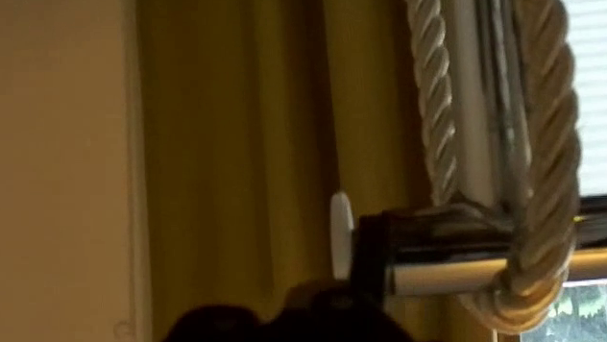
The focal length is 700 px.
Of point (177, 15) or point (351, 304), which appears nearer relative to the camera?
point (351, 304)

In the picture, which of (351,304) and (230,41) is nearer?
(351,304)

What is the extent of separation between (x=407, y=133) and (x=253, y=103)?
0.233 meters

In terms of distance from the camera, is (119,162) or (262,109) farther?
(119,162)

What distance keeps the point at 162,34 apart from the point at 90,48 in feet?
0.614

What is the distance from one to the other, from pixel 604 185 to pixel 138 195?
2.294 ft

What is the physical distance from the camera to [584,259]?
17.8cm

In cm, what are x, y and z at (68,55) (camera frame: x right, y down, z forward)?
(-37.6, -18.9, 121.6)

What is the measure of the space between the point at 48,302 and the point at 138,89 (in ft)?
1.234

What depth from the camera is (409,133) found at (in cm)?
92.4

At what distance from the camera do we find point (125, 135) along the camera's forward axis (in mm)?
1183

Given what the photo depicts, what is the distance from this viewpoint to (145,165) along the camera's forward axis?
1067 mm

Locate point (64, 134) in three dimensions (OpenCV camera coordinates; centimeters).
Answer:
(-38.0, -5.8, 120.7)

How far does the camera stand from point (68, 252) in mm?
1187

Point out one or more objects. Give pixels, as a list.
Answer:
- chrome rod (445, 257)
- twisted cream rope (546, 77)

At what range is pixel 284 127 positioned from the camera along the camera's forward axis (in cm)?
97.3

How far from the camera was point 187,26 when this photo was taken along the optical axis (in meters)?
1.072

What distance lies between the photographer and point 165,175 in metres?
1.067
